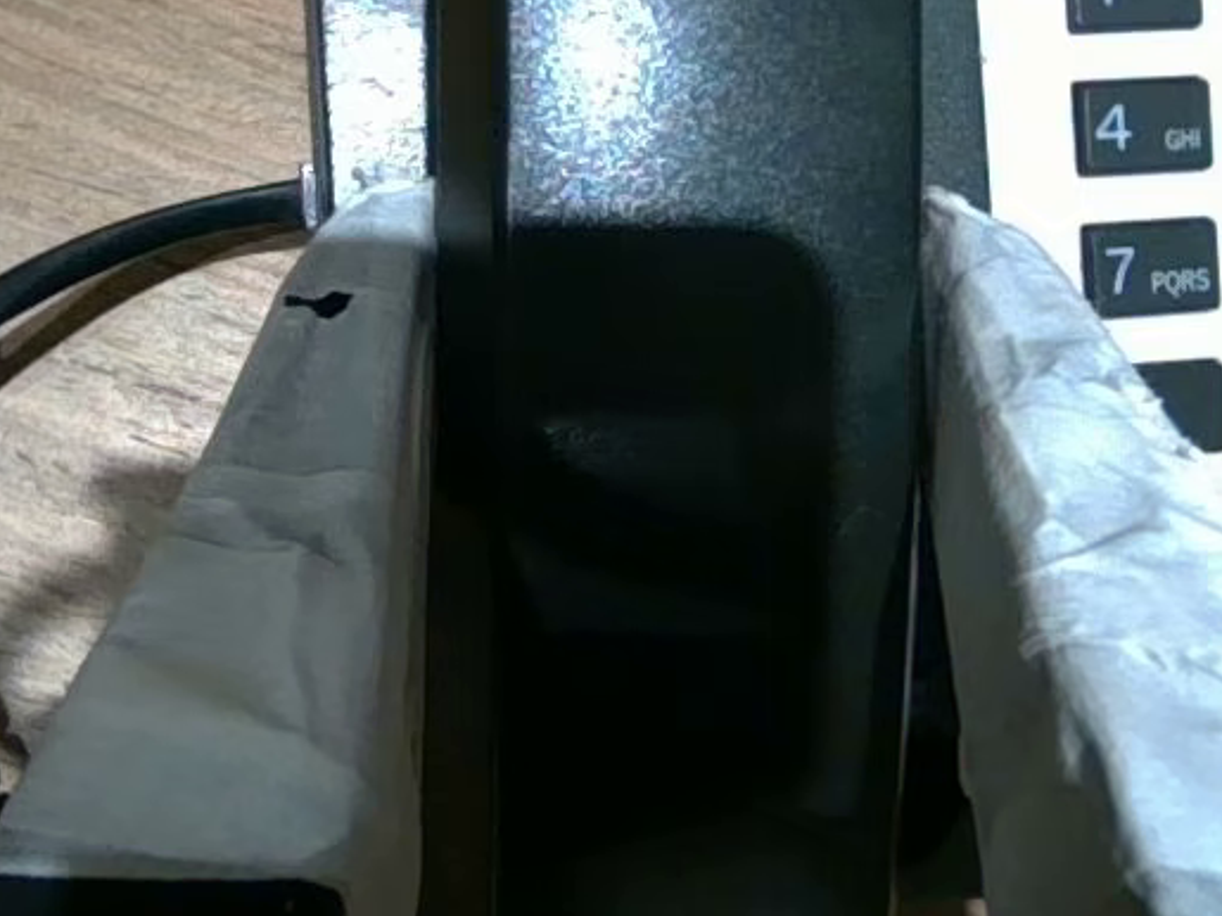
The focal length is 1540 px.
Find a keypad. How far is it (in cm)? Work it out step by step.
Position in the image: (1142, 119)
Endpoints: (1076, 129), (1209, 122)
Apparent size = √((1209 - 1076)² + (129 - 122)²) = 133 px
Actual size ≈ 1.5 cm
Depth = focal length × actual size / apparent size = 1540 × 1.5 / 133 = 17.4 cm
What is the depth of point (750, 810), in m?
0.096
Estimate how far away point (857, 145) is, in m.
0.093
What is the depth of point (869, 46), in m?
0.093
